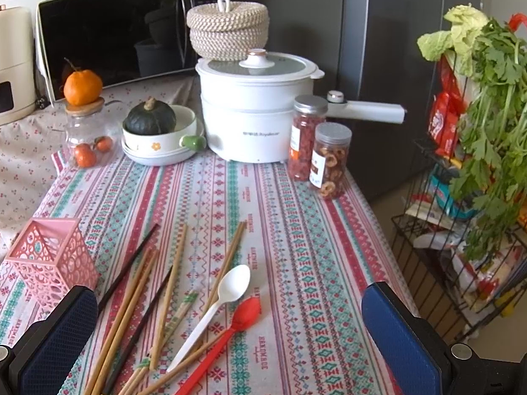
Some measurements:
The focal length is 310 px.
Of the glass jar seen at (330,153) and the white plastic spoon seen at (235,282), the glass jar is taller.
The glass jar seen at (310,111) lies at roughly 0.490 m from the camera.
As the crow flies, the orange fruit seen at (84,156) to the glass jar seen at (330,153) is 0.485 m.
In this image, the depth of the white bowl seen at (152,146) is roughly 0.571 m.
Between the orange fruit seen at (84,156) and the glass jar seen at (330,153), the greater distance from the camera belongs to the orange fruit.
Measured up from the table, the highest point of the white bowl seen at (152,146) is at 0.080 m.
